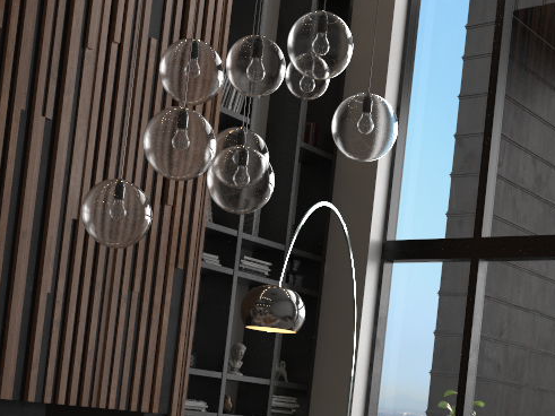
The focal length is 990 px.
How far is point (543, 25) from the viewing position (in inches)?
291

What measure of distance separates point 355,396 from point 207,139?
177 inches

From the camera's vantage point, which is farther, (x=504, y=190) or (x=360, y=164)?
(x=360, y=164)

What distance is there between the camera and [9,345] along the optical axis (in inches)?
219

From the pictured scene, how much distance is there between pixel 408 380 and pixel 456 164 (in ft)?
5.52

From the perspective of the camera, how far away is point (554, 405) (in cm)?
658

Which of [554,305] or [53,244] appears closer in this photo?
[53,244]

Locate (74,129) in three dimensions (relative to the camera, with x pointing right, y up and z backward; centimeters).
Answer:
(-118, 44, -605)

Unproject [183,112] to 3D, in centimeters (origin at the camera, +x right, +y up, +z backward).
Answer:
(-30, 30, -333)

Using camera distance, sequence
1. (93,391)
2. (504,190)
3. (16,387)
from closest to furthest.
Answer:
(16,387) < (93,391) < (504,190)

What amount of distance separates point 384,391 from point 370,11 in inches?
118

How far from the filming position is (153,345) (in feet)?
20.8

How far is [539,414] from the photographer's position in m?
6.64

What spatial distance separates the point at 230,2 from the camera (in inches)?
277

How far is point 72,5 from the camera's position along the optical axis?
6.09 m

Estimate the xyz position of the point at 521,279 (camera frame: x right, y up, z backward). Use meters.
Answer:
(1.74, -0.50, -7.00)

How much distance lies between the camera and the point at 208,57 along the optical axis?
3798 mm

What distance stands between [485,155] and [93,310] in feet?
10.2

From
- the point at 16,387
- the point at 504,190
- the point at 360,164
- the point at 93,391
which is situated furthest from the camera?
the point at 360,164

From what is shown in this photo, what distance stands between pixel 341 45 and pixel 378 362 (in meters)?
4.59

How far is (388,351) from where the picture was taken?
7.63 m

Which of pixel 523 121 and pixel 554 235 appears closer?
pixel 554 235

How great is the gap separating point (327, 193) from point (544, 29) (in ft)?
6.67
